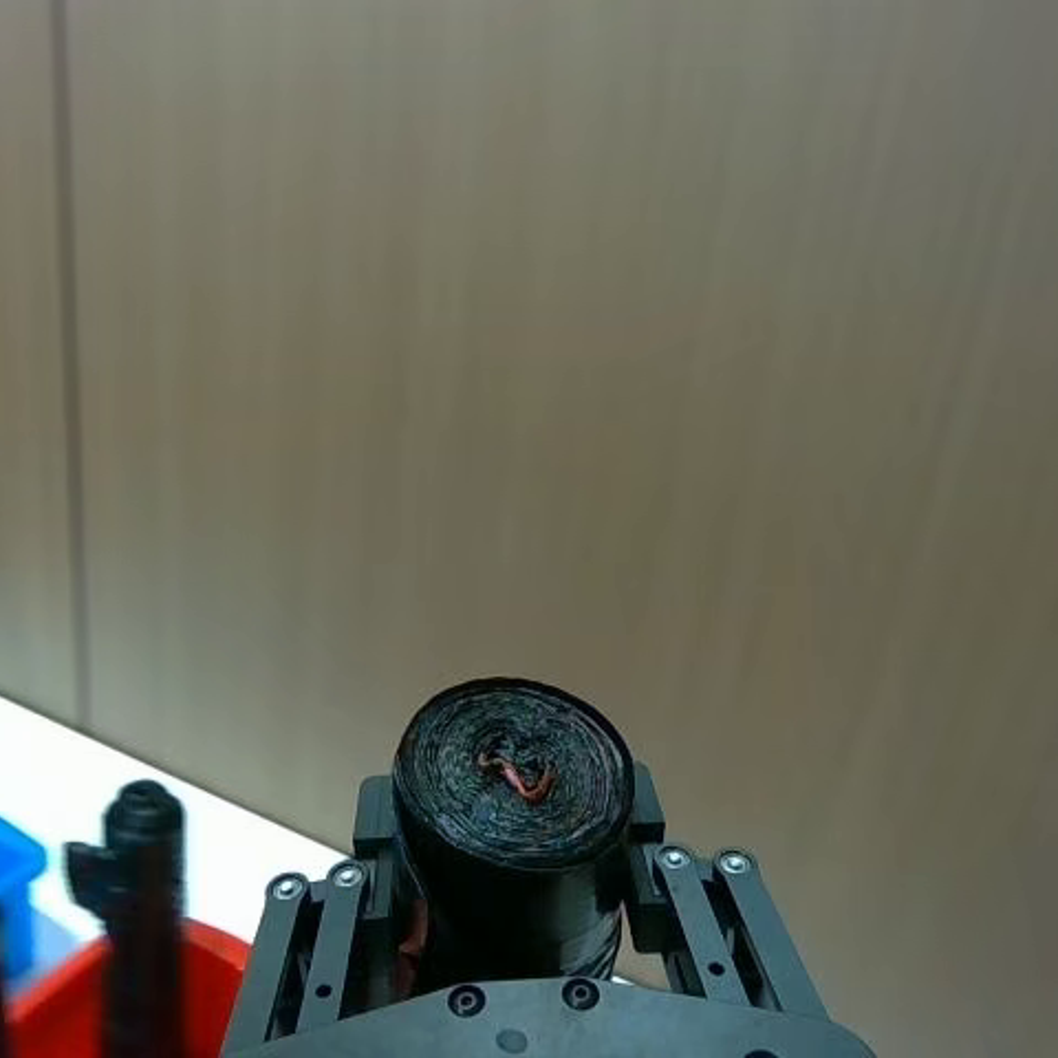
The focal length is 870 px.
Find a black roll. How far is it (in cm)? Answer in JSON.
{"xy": [512, 772], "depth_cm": 13.8}
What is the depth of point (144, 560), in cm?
63.1
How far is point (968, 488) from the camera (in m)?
0.388
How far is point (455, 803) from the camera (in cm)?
13.3
